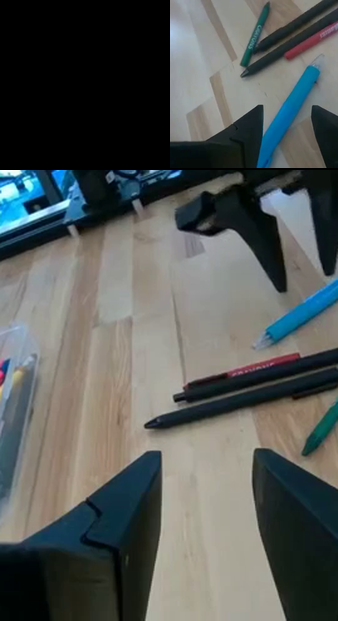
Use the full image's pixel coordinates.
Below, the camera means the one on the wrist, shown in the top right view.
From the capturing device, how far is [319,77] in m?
0.132

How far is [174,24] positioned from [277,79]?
0.723 feet

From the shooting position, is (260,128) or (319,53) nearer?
(260,128)

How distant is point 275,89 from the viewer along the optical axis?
0.148 m

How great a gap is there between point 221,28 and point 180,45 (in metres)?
0.075

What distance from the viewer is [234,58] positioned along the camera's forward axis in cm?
18.6

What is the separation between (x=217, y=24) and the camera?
8.80 inches

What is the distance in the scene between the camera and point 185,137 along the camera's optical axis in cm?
17.9

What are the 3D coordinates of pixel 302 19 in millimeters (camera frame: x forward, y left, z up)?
(155, -51, 69)

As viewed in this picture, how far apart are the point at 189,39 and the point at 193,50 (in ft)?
0.086

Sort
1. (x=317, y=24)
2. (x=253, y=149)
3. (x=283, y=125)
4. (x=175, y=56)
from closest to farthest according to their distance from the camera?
(x=253, y=149)
(x=283, y=125)
(x=317, y=24)
(x=175, y=56)

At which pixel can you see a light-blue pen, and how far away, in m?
[290, 114], 0.125 m

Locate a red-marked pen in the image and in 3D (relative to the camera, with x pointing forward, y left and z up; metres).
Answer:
(324, 34), at (0.140, -0.069, 0.049)

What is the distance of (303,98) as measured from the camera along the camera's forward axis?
0.126m

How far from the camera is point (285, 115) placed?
4.93 inches

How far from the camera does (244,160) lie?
0.062 metres

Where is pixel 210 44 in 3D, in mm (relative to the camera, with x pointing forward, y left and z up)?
(215, 57, 54)

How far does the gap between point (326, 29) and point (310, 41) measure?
1.9 centimetres
